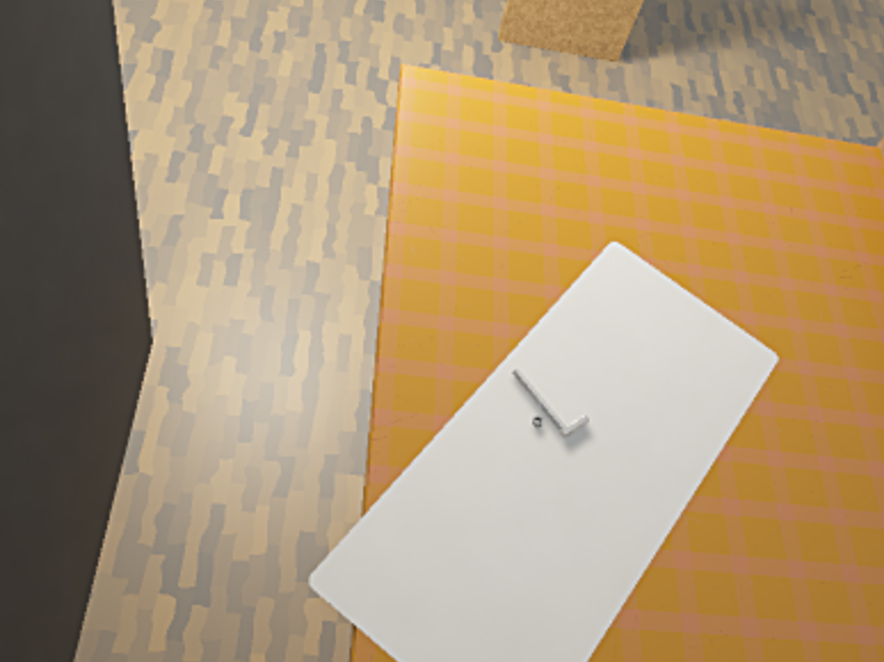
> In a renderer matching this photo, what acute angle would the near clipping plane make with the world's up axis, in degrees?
56
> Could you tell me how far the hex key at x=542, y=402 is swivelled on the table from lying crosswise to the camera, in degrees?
53
